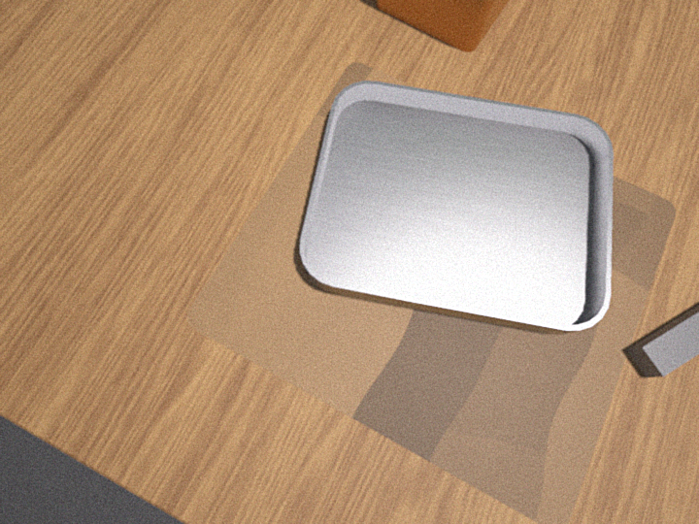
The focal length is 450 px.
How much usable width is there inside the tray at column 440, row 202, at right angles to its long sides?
6.3 inches
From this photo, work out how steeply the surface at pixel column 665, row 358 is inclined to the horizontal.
0°
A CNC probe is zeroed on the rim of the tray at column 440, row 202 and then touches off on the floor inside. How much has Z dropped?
0.8 inches
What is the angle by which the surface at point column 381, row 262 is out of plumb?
90°
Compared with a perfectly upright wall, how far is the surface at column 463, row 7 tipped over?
0°
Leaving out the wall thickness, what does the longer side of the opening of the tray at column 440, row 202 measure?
8.1 inches
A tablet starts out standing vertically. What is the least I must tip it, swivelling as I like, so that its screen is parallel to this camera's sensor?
73°
